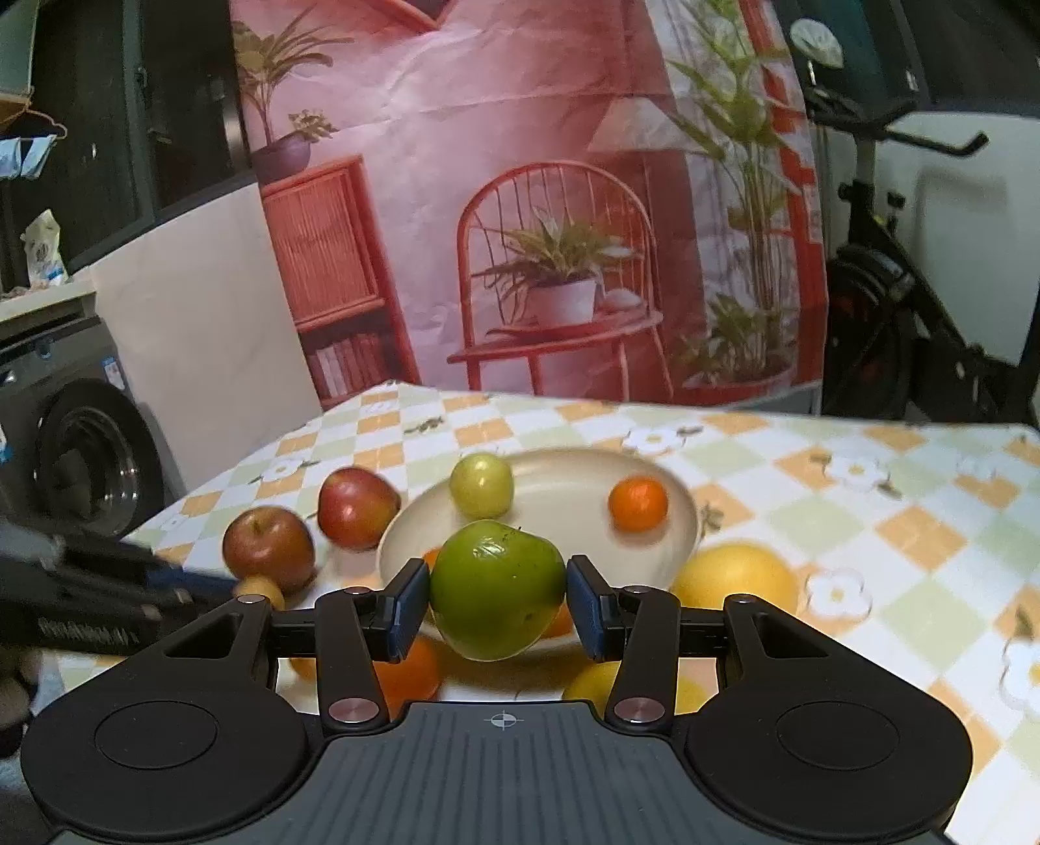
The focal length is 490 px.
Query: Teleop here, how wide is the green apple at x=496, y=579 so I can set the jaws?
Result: 39 mm.
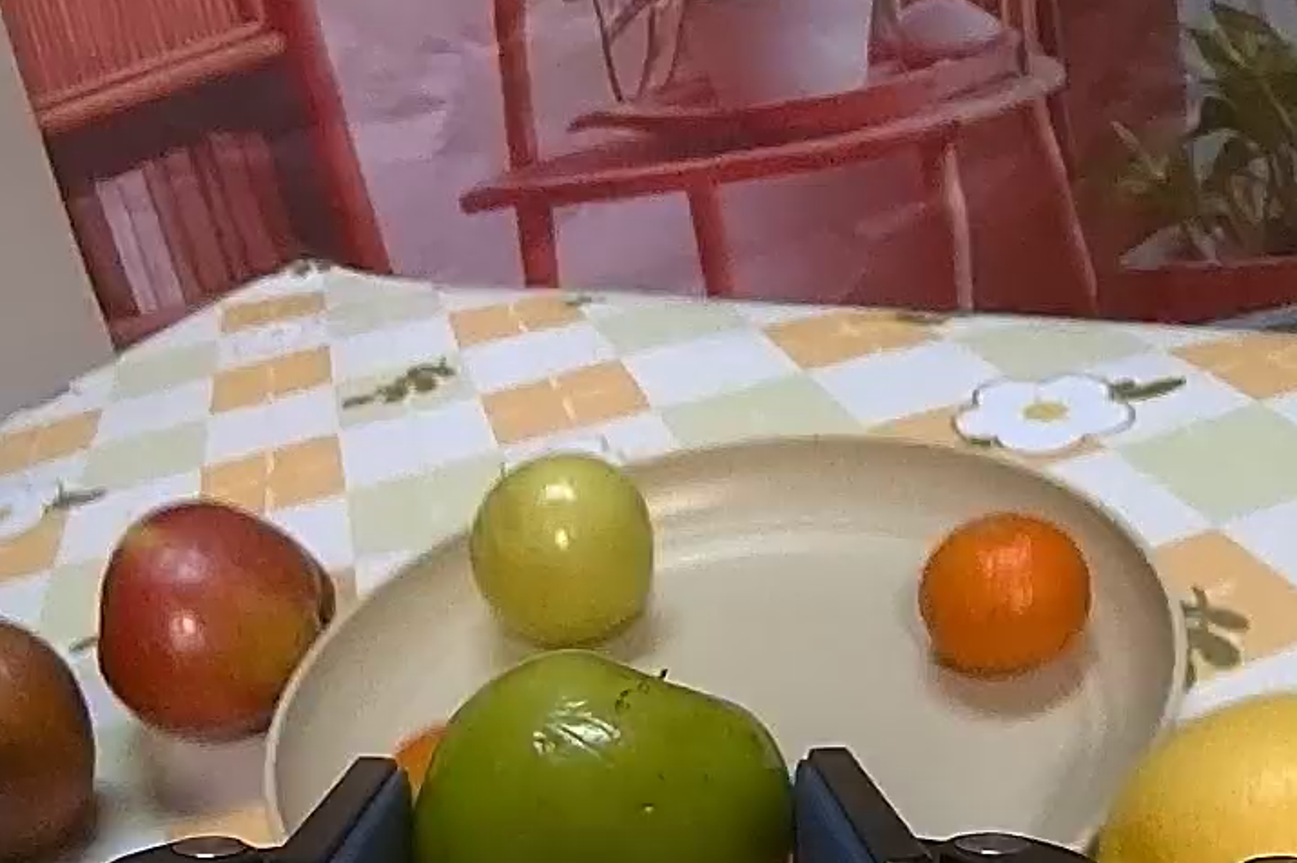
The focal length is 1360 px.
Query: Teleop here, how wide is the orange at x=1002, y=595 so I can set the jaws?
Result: 38 mm.
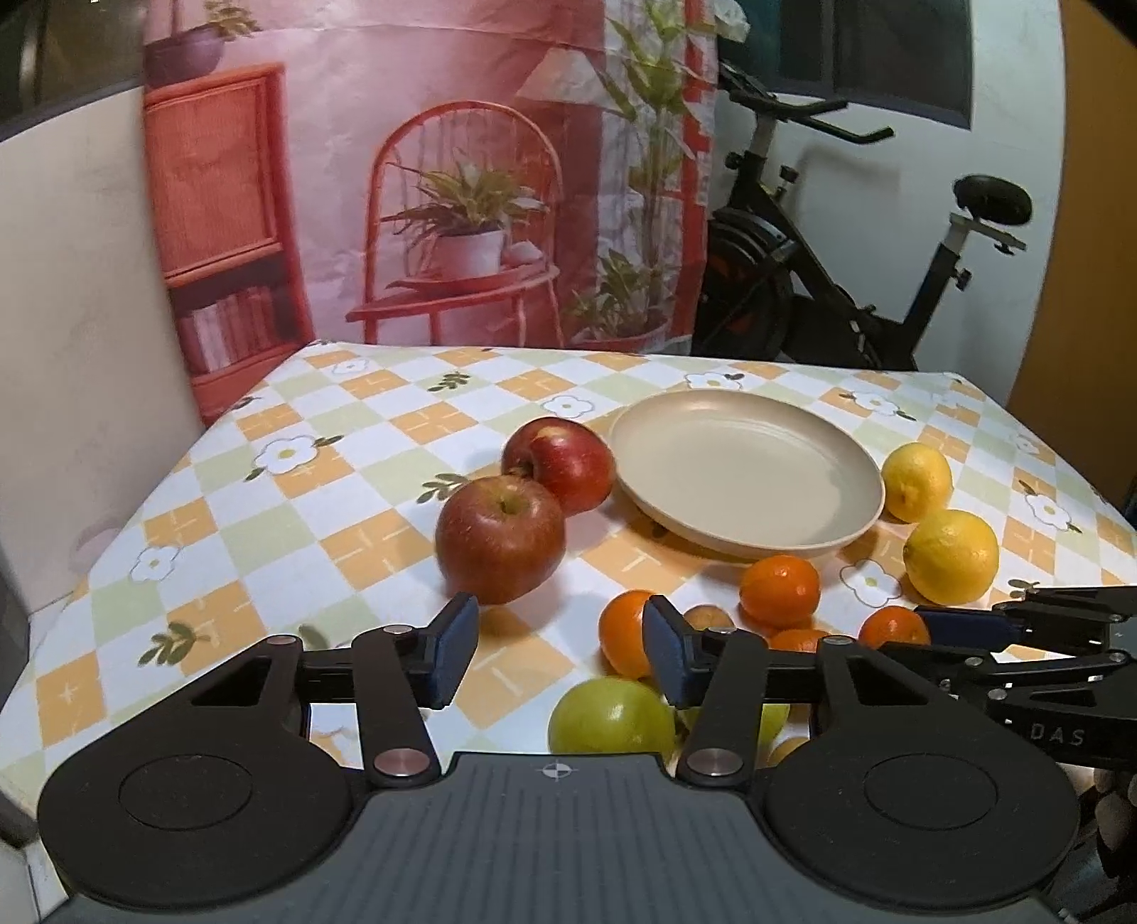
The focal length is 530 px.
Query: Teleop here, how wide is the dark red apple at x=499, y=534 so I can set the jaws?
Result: 63 mm.
